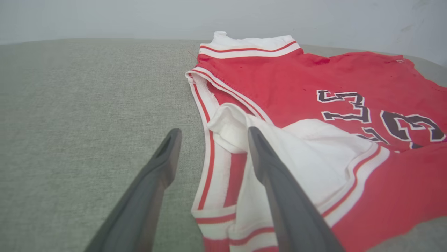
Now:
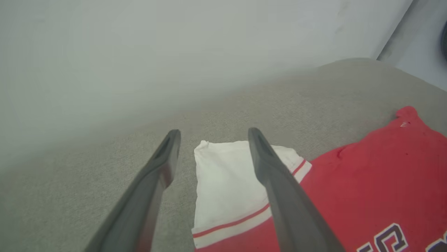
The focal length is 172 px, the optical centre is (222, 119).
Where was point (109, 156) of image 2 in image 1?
[161, 43]
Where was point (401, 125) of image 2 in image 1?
out of view
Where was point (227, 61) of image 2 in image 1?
[286, 13]
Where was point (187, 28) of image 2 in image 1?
out of view
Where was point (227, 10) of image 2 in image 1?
out of view
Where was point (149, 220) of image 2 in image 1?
on the gripper
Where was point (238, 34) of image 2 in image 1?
out of view
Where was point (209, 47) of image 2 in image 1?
out of view
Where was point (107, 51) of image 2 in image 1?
out of view
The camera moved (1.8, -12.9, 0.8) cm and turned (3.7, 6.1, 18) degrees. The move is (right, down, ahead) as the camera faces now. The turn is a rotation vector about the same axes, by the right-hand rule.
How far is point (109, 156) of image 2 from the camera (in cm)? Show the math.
Same point in image 1: (161, 43)
Lens distortion: small
With the camera's turn undone = (161, 43) rotated by (-3.7, -6.1, -18) degrees = (122, 78)
Shift in y = 78 − 156 = -78 px
Pixels from centre = 78 − 119 = -41 px
Depth = (focal length × move down − pixels from centre × move ahead) ÷ shift = (172 × (-12.9) − (-41) × 0.8) ÷ (-78) = (-2218.8 − (-32.8)) ÷ (-78) = -2186 ÷ (-78) = 28.0 cm
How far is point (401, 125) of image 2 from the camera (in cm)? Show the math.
Same point in image 1: out of view, so can't triangulate
Depth ≈ 27.4 cm
